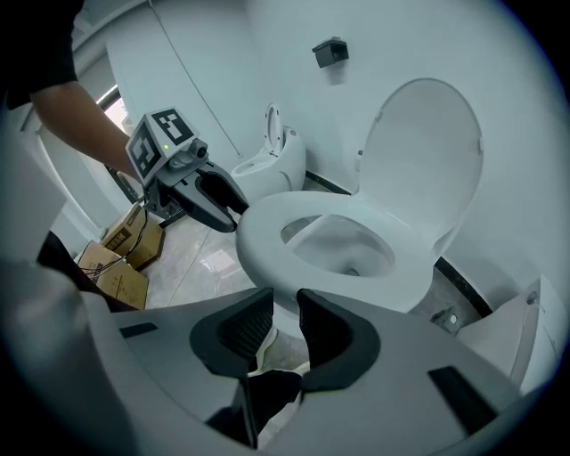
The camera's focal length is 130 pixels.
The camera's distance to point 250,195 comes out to 109 centimeters.
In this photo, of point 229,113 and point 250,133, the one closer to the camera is point 229,113.
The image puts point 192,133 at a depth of 16 centimeters.
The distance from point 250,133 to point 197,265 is 154 centimeters.
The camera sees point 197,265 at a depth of 101 centimeters.
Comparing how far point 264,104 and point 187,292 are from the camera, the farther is point 264,104.
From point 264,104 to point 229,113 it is 40 centimeters.
